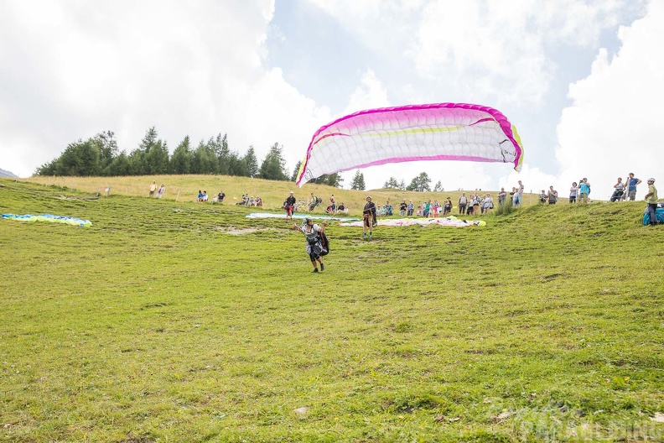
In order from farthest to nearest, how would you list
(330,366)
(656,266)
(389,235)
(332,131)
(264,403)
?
(389,235), (332,131), (656,266), (330,366), (264,403)

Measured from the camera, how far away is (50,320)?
39.3 ft

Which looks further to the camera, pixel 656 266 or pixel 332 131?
pixel 332 131

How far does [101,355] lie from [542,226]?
20693 mm

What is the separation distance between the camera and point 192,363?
8.84 m

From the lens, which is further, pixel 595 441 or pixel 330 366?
pixel 330 366

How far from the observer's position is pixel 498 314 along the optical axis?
33.2ft

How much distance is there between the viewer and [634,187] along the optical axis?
23875 mm

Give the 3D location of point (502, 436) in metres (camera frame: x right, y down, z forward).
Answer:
(1.74, 2.19, 4.71)

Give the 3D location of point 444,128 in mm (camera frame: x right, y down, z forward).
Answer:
(4435, -3644, 18188)

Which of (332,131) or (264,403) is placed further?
(332,131)

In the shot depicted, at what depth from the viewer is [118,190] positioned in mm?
46312

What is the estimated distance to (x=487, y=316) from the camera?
10.0 metres

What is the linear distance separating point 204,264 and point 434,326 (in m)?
12.5

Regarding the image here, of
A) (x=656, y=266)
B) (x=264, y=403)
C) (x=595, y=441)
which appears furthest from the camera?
(x=656, y=266)

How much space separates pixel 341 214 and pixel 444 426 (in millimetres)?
33844

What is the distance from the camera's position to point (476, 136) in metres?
18.0

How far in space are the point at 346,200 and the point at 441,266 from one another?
47.5m

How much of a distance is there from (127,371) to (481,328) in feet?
22.5

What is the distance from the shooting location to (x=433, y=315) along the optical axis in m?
10.7

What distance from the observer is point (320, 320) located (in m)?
11.2

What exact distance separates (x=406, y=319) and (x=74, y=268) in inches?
559

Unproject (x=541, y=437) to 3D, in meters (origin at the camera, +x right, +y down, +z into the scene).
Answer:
(2.08, 2.14, 4.59)
